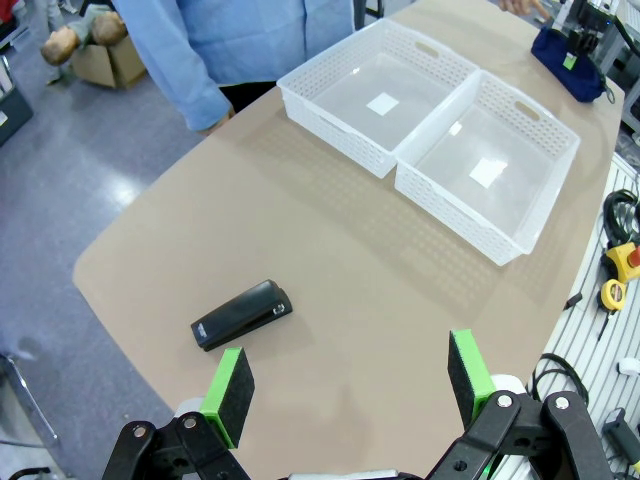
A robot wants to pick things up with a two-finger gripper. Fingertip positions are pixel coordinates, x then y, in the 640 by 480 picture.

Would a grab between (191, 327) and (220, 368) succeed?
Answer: No

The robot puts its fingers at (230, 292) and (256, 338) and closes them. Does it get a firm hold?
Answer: Yes

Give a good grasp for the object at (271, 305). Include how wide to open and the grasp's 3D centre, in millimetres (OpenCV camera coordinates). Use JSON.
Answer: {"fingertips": [[232, 350], [252, 284]], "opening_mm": 83, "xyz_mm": [-91, 82, 414]}

